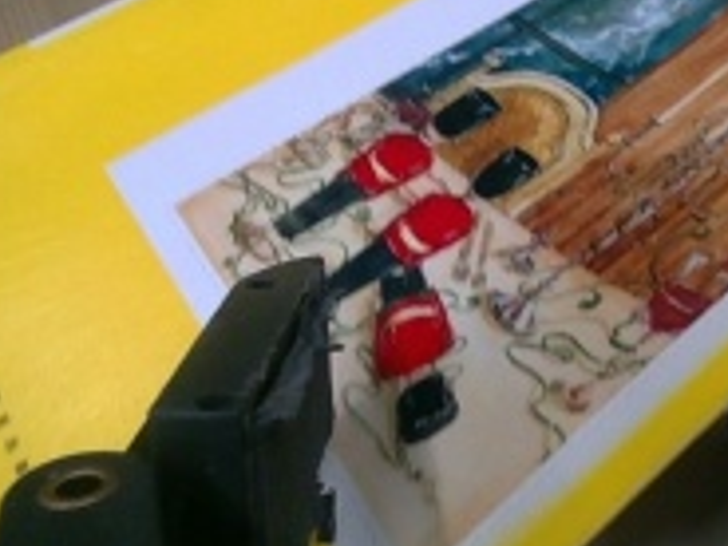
* **the surface at (591, 183) distance to camera (centimeters):** 12.8
* **depth of the surface at (191, 144) (centimeters):** 15.4
* **excess range of the surface at (362, 278) relative to the surface at (168, 441) (centimeters):** 6.0
* **closer: the surface at (124, 180) or the surface at (520, 472):** surface at (520, 472)
* **the surface at (706, 53) z-depth (centimeters):** 13.7
* **distance the surface at (362, 278) to the surface at (124, 180) (centimeters):** 4.9
* **real distance the surface at (168, 441) to the surface at (591, 183) (centimeters):** 8.1
